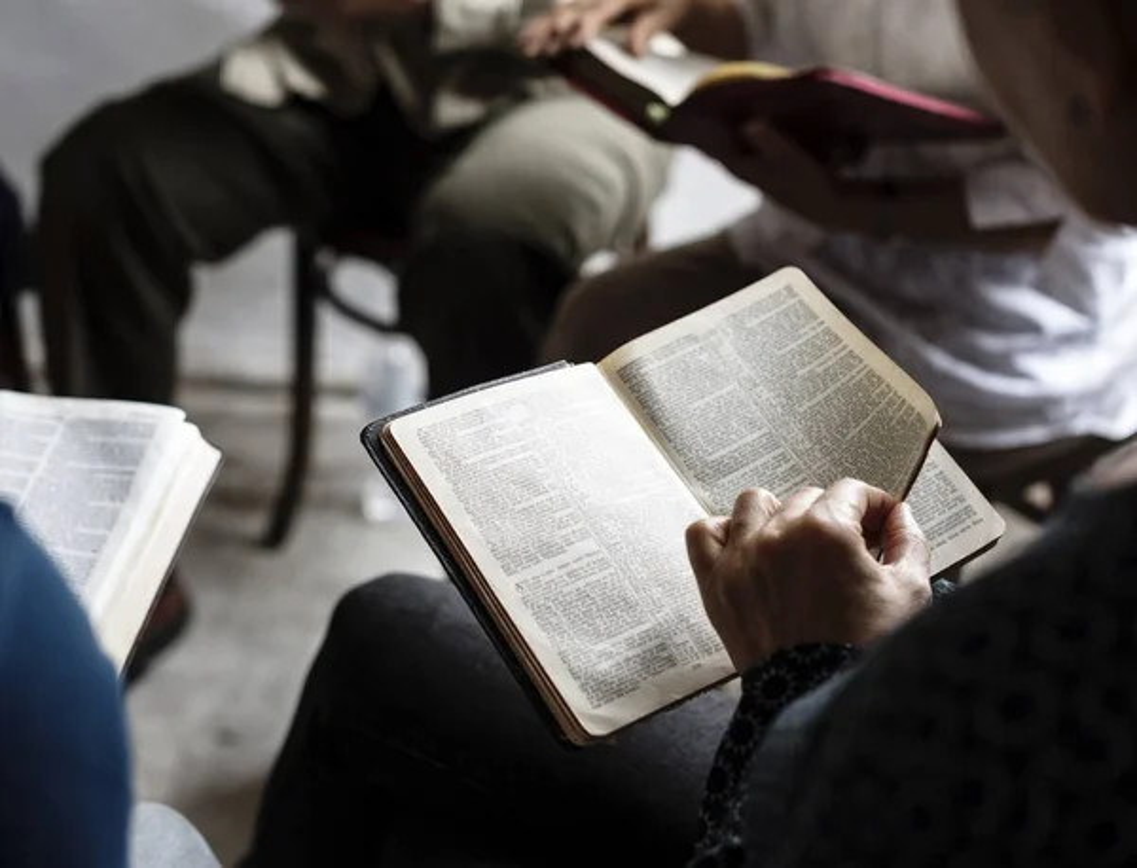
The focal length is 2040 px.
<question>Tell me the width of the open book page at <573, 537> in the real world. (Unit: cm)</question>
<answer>I'd put it at 10.1 cm.</answer>
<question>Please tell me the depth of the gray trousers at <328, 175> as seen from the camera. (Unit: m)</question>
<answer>1.592 m from the camera.</answer>
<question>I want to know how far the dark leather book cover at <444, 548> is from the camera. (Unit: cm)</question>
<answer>It's about 94.5 cm away.</answer>
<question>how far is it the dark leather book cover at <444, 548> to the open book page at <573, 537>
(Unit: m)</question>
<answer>It's about 0.063 m.</answer>
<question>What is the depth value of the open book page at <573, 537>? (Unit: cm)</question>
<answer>It's about 96.2 cm away.</answer>
